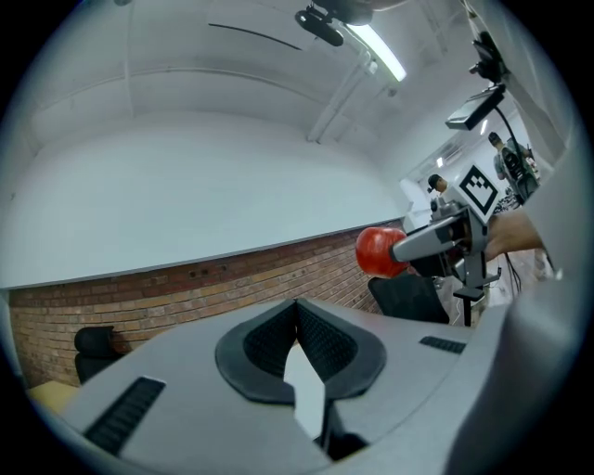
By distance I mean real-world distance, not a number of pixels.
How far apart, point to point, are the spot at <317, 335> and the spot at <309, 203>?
Approximately 111.9 cm.

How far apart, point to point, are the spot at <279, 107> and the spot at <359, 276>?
Approximately 209.1 cm.

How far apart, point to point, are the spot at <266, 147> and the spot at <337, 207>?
Approximately 89.1 cm.

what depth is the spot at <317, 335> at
Approximately 8.2 cm.

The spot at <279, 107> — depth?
Approximately 130.7 cm.

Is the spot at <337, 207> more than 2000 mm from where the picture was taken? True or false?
False.

